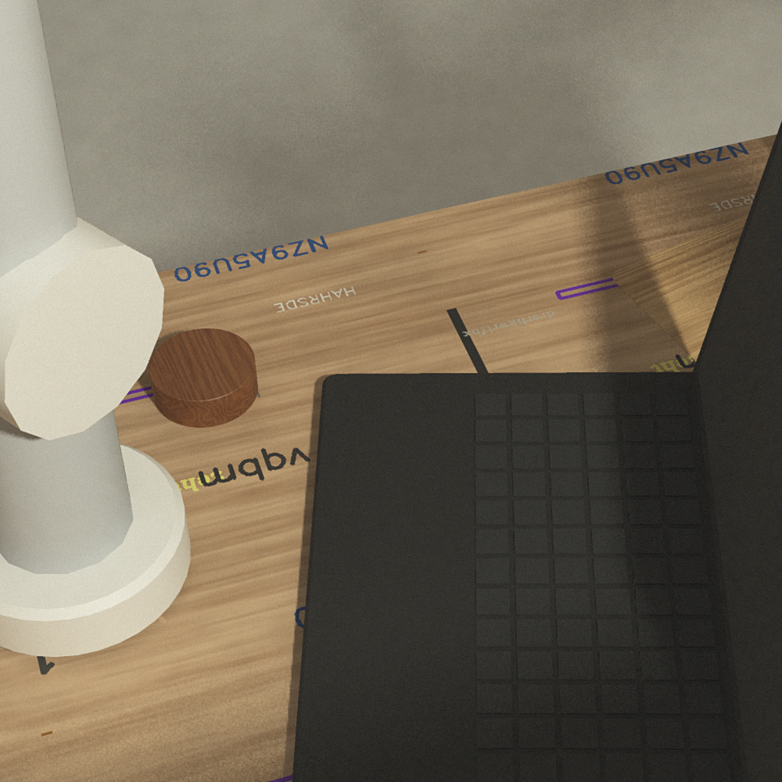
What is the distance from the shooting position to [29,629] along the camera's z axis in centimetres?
90.0

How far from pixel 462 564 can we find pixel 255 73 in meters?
1.775

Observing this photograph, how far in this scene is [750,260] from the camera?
93.5 centimetres

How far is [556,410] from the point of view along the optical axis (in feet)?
3.303

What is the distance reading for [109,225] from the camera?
2396mm

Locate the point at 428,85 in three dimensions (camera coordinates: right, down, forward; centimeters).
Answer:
(5.0, -41.1, 258.5)

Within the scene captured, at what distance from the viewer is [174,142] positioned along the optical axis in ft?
8.246

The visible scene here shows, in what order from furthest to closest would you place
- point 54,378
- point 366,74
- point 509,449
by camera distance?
point 366,74, point 509,449, point 54,378

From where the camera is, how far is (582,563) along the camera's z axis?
931 millimetres

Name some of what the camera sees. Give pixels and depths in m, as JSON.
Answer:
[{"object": "cylinder", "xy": [203, 378], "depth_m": 1.023}]

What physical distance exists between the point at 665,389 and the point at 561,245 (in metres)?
0.142

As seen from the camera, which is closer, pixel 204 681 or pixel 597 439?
pixel 204 681

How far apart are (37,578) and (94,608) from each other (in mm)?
33

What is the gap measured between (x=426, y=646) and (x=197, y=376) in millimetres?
214

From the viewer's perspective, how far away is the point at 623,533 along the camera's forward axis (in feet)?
3.097

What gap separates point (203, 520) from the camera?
0.977 m

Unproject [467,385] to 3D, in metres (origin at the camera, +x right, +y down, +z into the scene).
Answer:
(0.041, -0.003, 1.024)

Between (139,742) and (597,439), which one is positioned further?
(597,439)
